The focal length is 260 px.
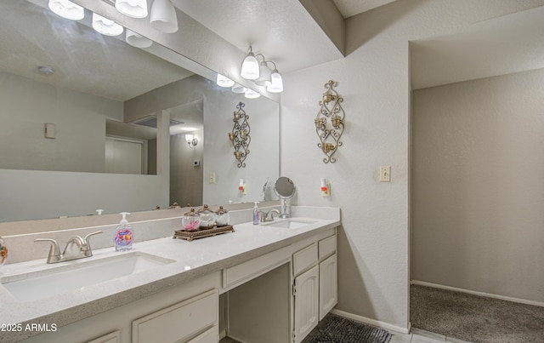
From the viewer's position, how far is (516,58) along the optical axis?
2.11 m

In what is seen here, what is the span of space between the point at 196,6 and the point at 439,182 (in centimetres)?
269

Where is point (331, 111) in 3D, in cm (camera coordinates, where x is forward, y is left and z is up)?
(221, -50, 51)

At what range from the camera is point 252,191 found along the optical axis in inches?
89.0

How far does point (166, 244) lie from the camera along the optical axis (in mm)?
1311

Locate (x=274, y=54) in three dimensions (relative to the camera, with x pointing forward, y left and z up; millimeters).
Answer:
(2152, -24, 950)

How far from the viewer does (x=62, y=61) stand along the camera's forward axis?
1129 millimetres

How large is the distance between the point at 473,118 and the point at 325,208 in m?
1.75

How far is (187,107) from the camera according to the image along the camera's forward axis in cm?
175

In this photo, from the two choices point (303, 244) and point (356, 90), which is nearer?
point (303, 244)

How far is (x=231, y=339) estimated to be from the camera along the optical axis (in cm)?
180

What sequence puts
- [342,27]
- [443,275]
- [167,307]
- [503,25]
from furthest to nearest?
[443,275] → [342,27] → [503,25] → [167,307]

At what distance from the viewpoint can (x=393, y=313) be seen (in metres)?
1.92

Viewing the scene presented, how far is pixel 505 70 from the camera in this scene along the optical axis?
2.34 metres

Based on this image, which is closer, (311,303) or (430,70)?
(311,303)

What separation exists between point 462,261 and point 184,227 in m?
2.67

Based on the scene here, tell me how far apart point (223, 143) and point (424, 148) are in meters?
2.14

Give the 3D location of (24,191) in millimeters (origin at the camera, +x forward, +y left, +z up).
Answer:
(1024, 962, -79)

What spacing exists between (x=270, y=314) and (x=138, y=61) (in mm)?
1629

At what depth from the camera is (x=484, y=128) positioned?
252cm

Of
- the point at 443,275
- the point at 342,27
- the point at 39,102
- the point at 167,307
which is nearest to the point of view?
the point at 167,307

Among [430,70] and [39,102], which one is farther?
[430,70]

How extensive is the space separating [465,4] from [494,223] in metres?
1.93
